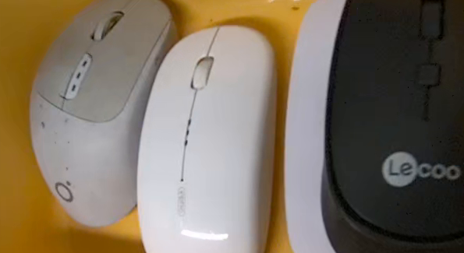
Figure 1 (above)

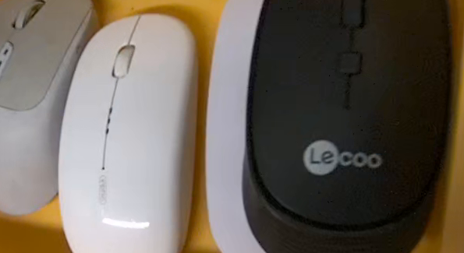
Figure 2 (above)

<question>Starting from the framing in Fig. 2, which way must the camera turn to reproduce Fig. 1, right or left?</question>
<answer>Left.</answer>
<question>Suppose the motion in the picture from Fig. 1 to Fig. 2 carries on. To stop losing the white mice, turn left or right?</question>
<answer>Left.</answer>
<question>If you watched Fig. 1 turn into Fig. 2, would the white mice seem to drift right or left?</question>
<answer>Left.</answer>
